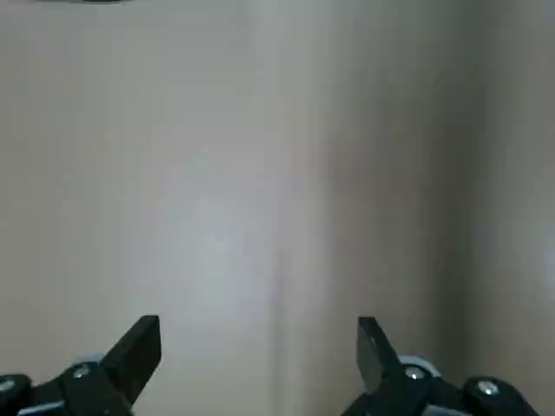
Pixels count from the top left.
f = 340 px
From the lens, the surface at column 231, row 36 is about 59 cm away.
Going straight from the surface at column 349, row 384 to the surface at column 193, row 263 covers 38 cm.
The surface at column 349, row 384 appears at a camera distance of 65 cm.
The 3D distance between the surface at column 368, row 133 and the surface at column 538, row 105 comes to 30 cm.
Between the surface at column 231, row 36 and the surface at column 14, row 175, the distance is 47 cm.
Seen from the camera, the surface at column 368, row 133 lies at a depth of 60 cm.
The camera sees the surface at column 193, row 263 at a depth of 63 cm.
